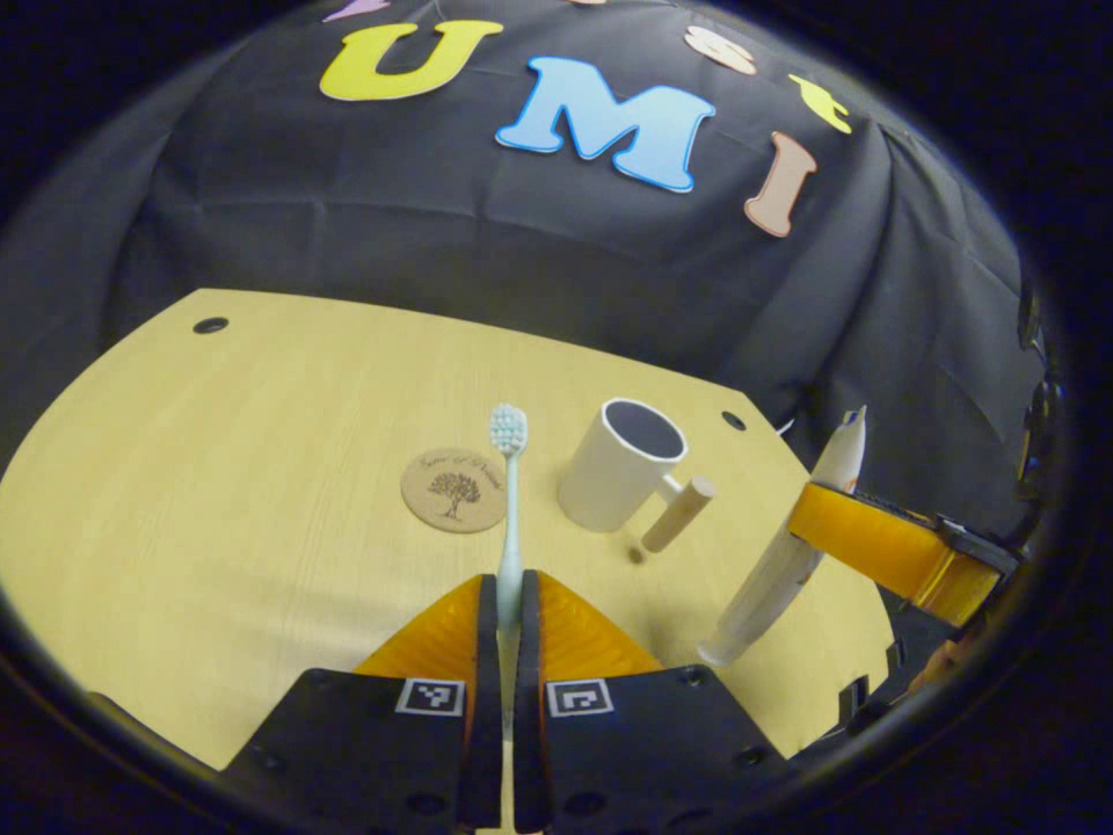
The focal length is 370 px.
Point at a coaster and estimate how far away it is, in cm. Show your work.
Position in the image: (455, 494)
Edges: (401, 489), (504, 489)
Size in the image = 504 - 401 = 103 px
Physical size ≈ 9.6 cm
Distance from the camera = focal length · physical size / size in the image = 370 · 9.6 / 103 = 34.5 cm
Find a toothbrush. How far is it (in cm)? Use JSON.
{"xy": [506, 421], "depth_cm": 16.3}
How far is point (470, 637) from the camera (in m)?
0.092
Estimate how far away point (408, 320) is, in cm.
59.6
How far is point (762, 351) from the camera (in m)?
0.811
